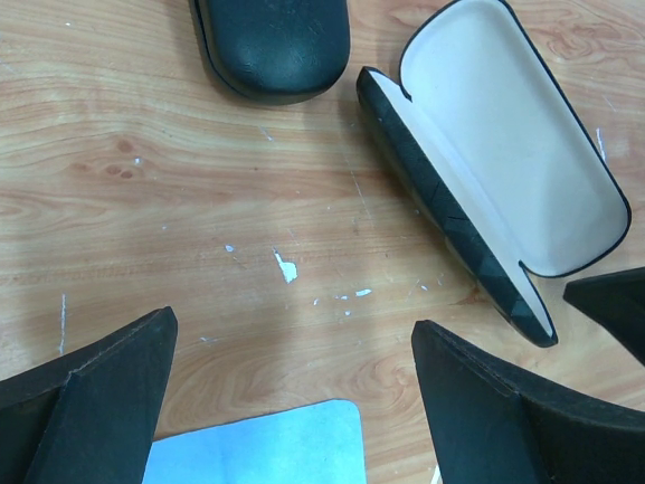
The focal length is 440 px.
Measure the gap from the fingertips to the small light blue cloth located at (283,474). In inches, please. 3.4
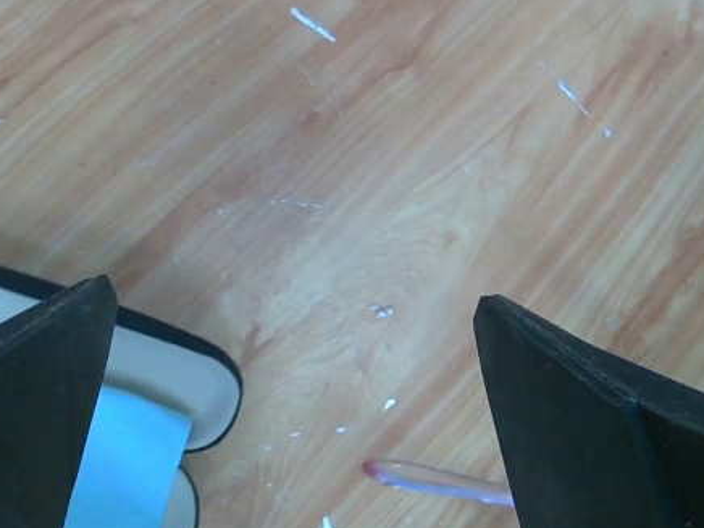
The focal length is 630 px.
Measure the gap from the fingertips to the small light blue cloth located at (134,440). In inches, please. 5.7
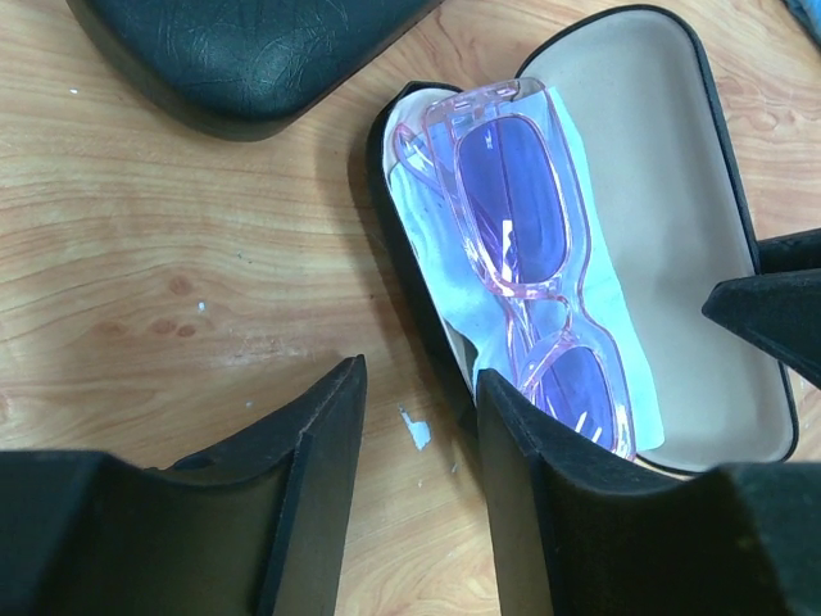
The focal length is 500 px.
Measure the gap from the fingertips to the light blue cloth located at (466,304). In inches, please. 1.0
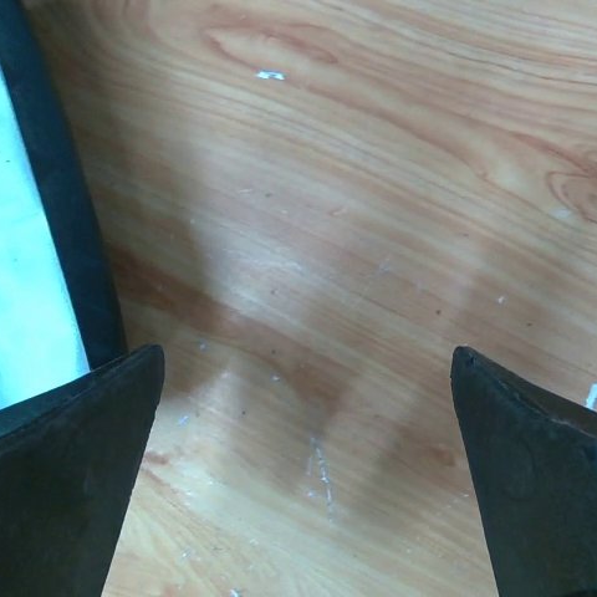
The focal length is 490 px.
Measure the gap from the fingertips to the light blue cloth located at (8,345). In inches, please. 4.1
